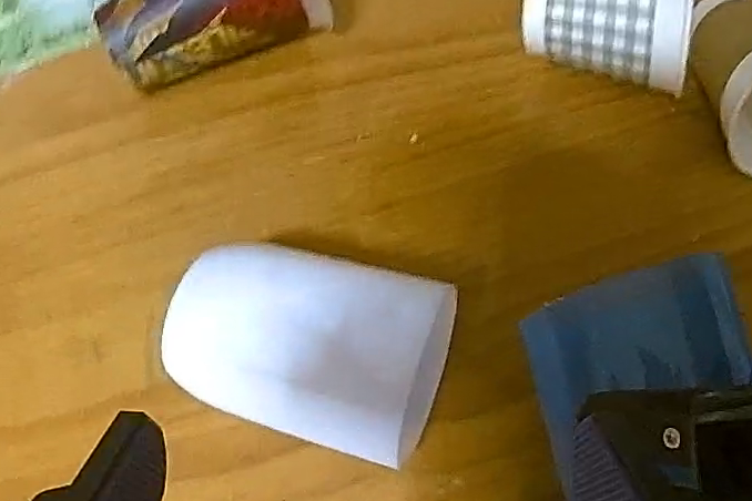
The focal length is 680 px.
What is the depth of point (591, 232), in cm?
28.5
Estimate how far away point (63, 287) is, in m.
0.294
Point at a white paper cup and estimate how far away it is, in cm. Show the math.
Pixel: (307, 346)
Opposite edges: (282, 431), (325, 257)
Span in the image = √((325 − 282)² + (431 − 257)²) = 179 px
True span ≈ 5.9 cm
Depth = focal length × true span ÷ span in the image = 680 × 5.9 ÷ 179 = 22.4 cm
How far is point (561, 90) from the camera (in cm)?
33.7
